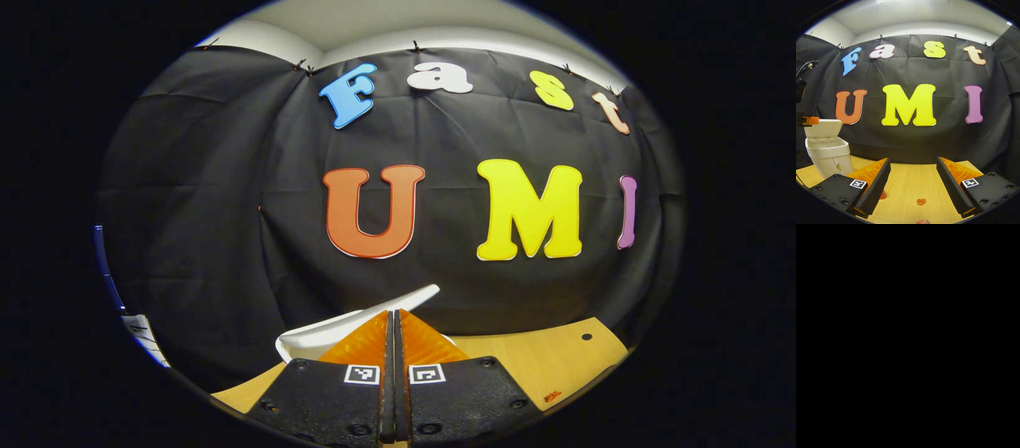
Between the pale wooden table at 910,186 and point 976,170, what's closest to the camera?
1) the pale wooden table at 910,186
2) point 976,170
1) the pale wooden table at 910,186
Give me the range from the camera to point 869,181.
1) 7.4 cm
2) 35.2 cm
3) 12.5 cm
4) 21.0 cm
1) 7.4 cm
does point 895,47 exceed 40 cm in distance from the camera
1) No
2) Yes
2) Yes
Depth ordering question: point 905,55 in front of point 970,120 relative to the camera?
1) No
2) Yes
1) No
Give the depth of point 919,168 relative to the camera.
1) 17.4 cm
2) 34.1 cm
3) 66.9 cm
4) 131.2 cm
3) 66.9 cm
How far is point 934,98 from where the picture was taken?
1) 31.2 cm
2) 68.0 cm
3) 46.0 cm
2) 68.0 cm
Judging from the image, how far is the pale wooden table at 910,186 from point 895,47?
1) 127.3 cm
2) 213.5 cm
1) 127.3 cm
